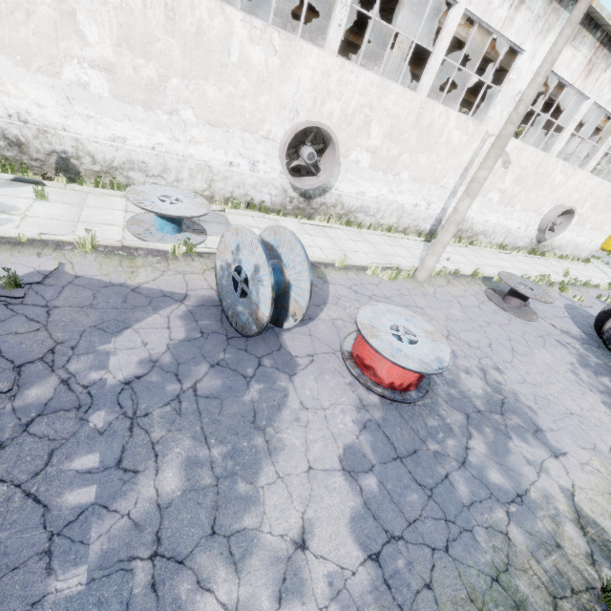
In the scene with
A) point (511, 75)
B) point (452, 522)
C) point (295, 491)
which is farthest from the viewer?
point (511, 75)

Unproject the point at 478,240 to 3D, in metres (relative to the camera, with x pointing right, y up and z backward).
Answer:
(10.00, 3.77, -17.62)

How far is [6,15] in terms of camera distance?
693cm

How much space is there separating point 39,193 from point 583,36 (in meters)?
20.5

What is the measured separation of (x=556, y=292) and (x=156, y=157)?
1873 centimetres

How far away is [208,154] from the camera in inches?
400

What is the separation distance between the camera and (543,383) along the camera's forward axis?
26.6 ft

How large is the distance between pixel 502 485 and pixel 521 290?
8.19m

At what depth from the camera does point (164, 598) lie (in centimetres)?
292

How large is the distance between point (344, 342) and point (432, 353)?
1841 millimetres

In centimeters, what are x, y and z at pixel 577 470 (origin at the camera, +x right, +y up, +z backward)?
(525, -318, -591)

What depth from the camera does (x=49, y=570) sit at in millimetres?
2838

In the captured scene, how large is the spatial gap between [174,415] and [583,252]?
104ft

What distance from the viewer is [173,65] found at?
848 centimetres

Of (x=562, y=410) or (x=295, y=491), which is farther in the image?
(x=562, y=410)

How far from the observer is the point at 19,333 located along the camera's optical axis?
4.68m

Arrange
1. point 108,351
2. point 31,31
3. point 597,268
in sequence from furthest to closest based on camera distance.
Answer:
point 597,268 → point 31,31 → point 108,351

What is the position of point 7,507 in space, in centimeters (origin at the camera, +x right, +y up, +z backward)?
(-302, -204, -309)

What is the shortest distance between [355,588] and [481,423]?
13.5 ft

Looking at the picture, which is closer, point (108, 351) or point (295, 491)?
point (295, 491)

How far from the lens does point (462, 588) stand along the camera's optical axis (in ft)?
12.2

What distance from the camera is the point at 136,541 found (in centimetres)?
318

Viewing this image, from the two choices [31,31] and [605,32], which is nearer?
[31,31]
